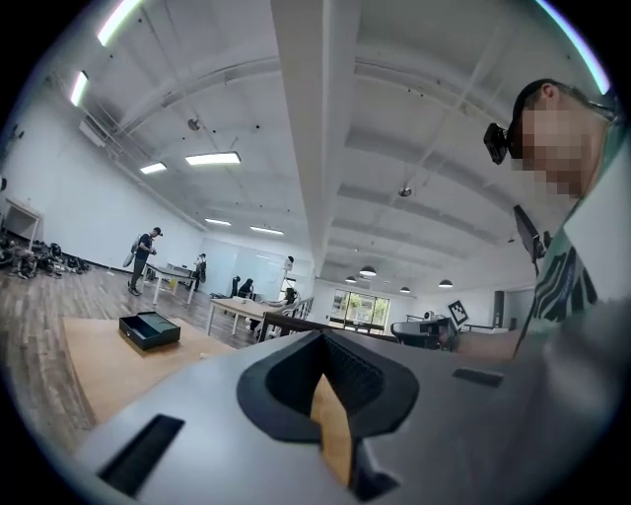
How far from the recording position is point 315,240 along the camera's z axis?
2829 millimetres

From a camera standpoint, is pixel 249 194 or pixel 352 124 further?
pixel 249 194

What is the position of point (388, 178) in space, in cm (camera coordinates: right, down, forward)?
(146.2, -157.5, 266.0)

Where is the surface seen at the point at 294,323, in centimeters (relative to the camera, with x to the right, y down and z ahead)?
(-15.2, 45.3, 93.6)

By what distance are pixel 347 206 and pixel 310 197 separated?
2.711m

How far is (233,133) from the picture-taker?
2228 mm

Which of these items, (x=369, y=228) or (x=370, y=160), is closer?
(x=370, y=160)

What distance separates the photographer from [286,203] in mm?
4580

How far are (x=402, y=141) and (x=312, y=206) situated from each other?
1.860 metres

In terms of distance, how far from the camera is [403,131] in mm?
1635

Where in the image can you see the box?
[150,331]

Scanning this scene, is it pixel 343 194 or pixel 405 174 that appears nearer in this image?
pixel 405 174

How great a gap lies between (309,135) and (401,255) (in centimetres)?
612.7

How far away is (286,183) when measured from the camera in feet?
11.960

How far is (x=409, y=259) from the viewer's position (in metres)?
5.670

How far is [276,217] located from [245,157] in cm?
274.9

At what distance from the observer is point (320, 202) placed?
158.2cm

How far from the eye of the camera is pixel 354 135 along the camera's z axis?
6.460 ft
